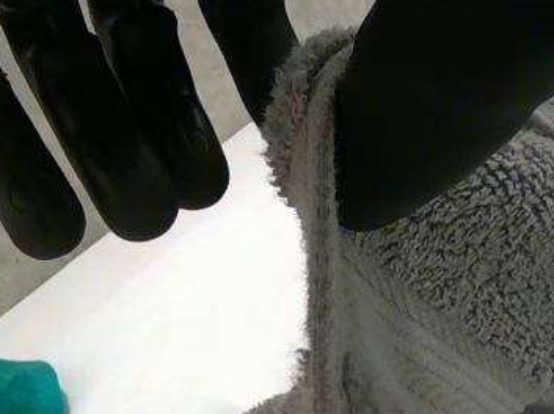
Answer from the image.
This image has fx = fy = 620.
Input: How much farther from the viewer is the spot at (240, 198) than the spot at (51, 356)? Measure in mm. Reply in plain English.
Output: From the viewpoint, the spot at (240, 198) is farther than the spot at (51, 356) by approximately 105 millimeters.
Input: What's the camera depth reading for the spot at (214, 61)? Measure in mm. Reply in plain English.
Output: The spot at (214, 61) is at a depth of 797 millimeters.
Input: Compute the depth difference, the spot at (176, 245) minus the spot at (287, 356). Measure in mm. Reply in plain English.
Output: The additional distance from the camera to the spot at (176, 245), beyond the spot at (287, 356), is 223 millimeters.
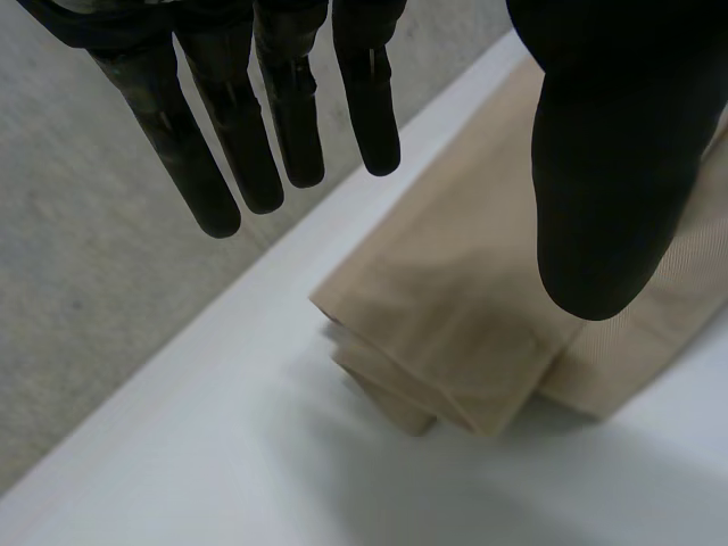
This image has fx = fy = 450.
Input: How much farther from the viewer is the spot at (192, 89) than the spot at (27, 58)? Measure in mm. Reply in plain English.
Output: From the viewpoint, the spot at (192, 89) is farther than the spot at (27, 58) by approximately 82 millimeters.
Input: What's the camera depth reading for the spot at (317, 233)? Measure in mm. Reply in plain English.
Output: The spot at (317, 233) is at a depth of 553 millimeters.
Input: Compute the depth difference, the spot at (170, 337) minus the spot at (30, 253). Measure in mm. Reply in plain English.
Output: The additional distance from the camera to the spot at (170, 337), beyond the spot at (30, 253), is 74 millimeters.
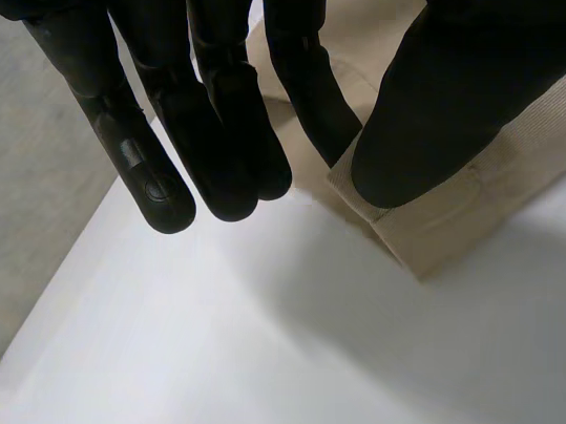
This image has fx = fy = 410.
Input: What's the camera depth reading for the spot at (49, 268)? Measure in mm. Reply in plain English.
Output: The spot at (49, 268) is at a depth of 556 millimeters.
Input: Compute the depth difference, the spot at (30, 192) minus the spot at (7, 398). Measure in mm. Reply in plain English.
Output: The additional distance from the camera to the spot at (30, 192), beyond the spot at (7, 398), is 85 millimeters.
